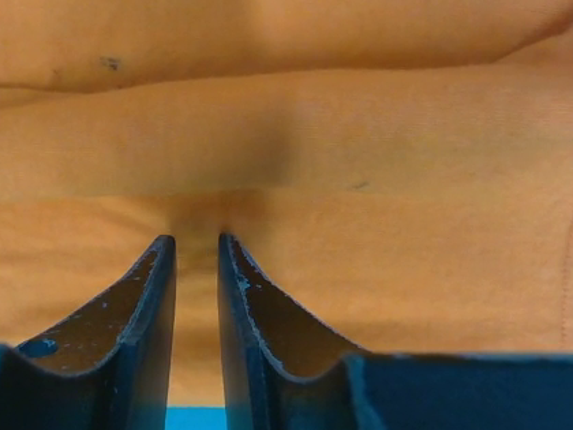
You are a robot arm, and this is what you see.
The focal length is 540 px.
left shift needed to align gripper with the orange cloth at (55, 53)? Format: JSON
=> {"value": true}
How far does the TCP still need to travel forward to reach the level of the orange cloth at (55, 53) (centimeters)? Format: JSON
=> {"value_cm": 2.7}
